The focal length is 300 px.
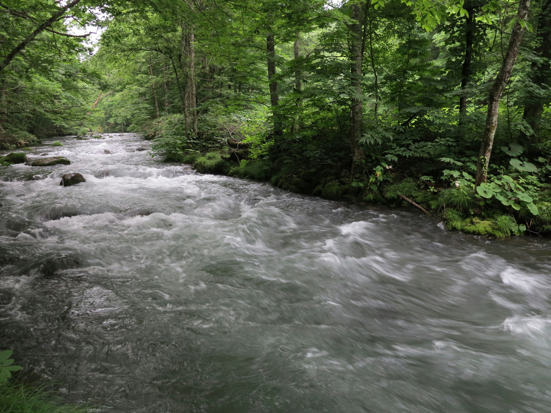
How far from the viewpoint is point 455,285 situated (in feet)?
14.5

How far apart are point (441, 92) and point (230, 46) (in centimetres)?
638

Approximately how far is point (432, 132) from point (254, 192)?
18.1ft

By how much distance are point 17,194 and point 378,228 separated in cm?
959

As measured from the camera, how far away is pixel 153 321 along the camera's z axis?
3262mm

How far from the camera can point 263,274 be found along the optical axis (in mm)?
4621

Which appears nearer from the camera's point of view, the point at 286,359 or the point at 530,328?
the point at 286,359

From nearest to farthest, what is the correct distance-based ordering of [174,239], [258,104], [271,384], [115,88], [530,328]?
1. [271,384]
2. [530,328]
3. [174,239]
4. [258,104]
5. [115,88]

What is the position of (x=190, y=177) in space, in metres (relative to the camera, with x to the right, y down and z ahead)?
(-3.32, -1.13, 11.52)

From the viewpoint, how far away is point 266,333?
322 centimetres

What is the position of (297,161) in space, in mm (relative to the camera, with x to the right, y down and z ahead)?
(773, -1593, 10375)

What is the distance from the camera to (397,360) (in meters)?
2.85

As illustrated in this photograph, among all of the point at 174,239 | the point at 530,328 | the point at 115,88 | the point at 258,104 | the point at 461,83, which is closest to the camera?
the point at 530,328

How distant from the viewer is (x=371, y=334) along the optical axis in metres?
3.28

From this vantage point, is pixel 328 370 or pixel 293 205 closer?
pixel 328 370

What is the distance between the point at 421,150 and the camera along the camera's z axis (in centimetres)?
760

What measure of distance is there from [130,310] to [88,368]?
0.89 metres

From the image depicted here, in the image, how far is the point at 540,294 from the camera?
4066 millimetres

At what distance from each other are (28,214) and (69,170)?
5.91 meters

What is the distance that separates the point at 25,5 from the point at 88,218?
394 cm

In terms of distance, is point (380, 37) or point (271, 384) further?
point (380, 37)

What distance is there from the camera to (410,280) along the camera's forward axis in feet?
15.0

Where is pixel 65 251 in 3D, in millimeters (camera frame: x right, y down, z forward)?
(-3408, 736, 4793)
